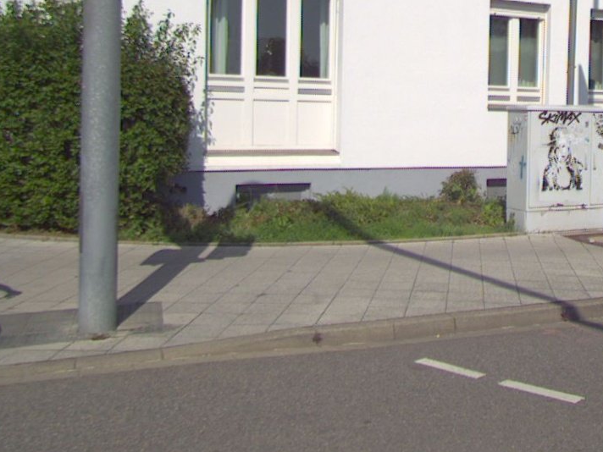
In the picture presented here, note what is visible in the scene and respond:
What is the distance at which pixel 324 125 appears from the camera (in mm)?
11582

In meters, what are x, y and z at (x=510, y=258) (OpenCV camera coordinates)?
(2.10, 0.33, 8.37)

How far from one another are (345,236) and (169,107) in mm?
2371

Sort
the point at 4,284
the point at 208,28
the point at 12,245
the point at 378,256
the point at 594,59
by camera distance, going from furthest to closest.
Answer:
the point at 594,59 → the point at 208,28 → the point at 12,245 → the point at 378,256 → the point at 4,284

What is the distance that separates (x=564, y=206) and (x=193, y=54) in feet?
16.3

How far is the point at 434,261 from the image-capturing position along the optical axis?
8.19 metres

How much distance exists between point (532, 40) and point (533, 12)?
50cm

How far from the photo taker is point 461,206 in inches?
427

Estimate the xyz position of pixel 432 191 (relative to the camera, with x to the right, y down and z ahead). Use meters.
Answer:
(1.87, -0.46, 11.95)

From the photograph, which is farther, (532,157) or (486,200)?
(486,200)

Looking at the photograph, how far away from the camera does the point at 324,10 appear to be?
11.7 metres

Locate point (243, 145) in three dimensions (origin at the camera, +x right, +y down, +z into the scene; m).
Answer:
(-0.74, -1.03, 11.25)

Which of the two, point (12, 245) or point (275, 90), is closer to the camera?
point (12, 245)

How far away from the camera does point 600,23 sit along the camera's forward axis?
13101 mm

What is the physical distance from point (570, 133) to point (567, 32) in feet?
10.5

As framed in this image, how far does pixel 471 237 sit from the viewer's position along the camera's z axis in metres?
9.50

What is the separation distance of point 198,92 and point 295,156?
1.49m

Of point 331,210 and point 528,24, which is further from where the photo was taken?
point 528,24

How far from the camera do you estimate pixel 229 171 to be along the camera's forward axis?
36.0 feet

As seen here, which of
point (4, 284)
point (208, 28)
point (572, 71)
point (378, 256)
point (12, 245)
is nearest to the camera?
point (4, 284)

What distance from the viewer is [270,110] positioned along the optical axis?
11.3 metres

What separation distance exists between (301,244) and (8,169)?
131 inches

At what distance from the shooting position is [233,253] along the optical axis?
879 cm
